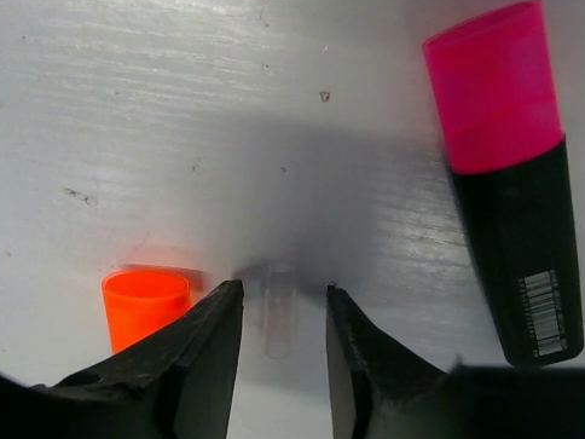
Can you tell me which is farther away, point [223, 236] or point [254, 71]?
Point [223, 236], it's more distant.
Tell me how far into the scene point [545, 26] sits, measured from the camera.
Maybe 4.4 inches.
Do you think point [5, 1] or point [27, 226] is closer to the camera?
Point [5, 1], I think.
Report the point-to-point distance between point [545, 26] and point [382, 80].
Looks like 1.6 inches.
How far away does point [156, 87] sit from the point where this was shot?
Close to 4.9 inches.
Judging from the image, how far is point [156, 87] from point [254, 71]?
Just about 1.0 inches.
Point [382, 80] — depth?
It's roughly 4.8 inches from the lens.
Give an estimate of the distance between point [5, 1] and point [27, 226].
About 2.5 inches, straight-line.
